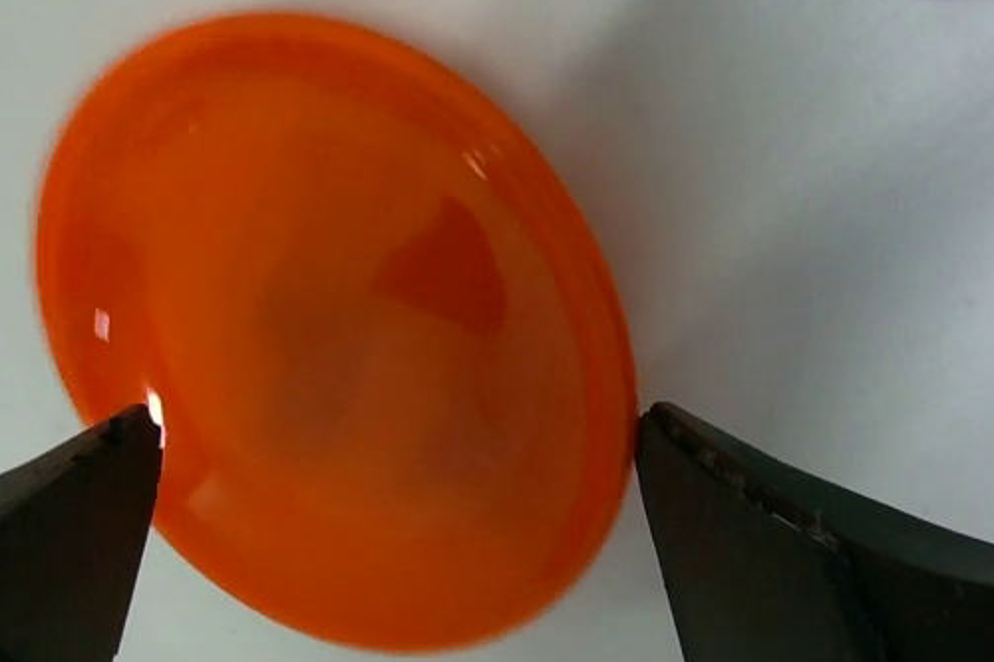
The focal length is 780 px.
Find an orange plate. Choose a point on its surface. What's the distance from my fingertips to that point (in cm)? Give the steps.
Where the fingertips would meet: at (394, 420), depth ≈ 14.9 cm
Orange plate: at (309, 247), depth ≈ 17.8 cm
Ahead = object depth − fingertip depth = 17.8 − 14.9 = 2.9 cm
Right of the fingertips ≈ -2.0 cm
Down from the fingertips ≈ -3.5 cm
Total distance = √(ahead² + right² + down²) = √(2.9² + (-2.0)² + (-3.5)²) = 5.0 cm
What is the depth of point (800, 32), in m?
0.139
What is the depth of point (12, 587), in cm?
9.2
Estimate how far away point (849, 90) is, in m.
0.139
